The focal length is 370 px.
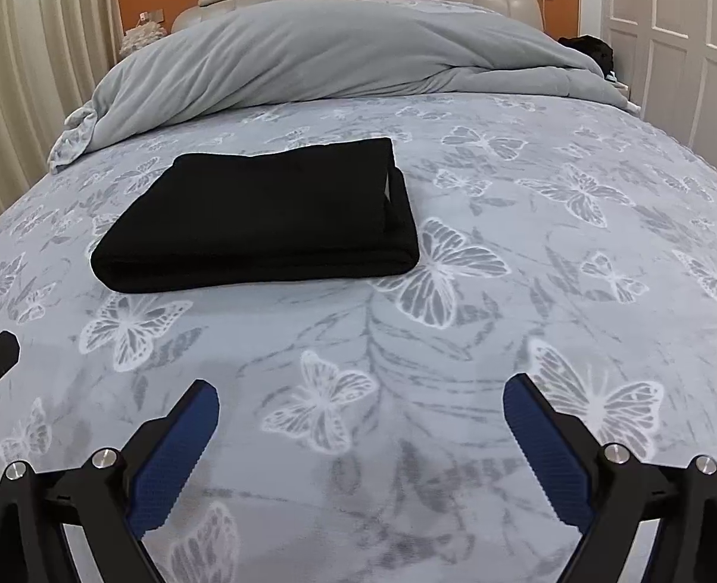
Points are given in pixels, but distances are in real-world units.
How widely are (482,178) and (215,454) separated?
43.0 cm

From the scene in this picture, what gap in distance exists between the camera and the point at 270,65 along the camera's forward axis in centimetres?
73.1

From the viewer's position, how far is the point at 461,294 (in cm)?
29.0

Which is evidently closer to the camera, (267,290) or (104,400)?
(104,400)

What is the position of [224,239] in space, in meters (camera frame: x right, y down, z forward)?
(-0.110, -0.042, 0.286)

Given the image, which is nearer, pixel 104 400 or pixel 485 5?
pixel 104 400

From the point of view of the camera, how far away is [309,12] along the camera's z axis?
2.243ft

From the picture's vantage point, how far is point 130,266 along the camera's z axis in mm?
299

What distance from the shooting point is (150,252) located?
0.29 meters

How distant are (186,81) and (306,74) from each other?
0.30 metres

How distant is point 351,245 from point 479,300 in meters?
0.11

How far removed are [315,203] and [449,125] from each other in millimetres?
442

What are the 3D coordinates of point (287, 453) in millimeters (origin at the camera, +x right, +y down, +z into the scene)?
(-42, 97, 202)

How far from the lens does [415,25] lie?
2.381ft

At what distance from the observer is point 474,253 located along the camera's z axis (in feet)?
1.09

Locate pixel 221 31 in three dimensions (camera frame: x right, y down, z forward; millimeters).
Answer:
(-338, -631, 688)

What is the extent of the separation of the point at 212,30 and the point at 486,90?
730 mm

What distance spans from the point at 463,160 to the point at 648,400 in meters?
0.41

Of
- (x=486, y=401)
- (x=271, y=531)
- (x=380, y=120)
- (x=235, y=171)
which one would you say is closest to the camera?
(x=271, y=531)

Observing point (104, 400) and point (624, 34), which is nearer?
point (104, 400)

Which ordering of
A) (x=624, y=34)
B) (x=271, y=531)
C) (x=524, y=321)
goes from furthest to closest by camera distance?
1. (x=624, y=34)
2. (x=524, y=321)
3. (x=271, y=531)

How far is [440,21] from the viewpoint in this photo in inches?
29.49

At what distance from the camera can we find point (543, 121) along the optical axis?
65.7 centimetres
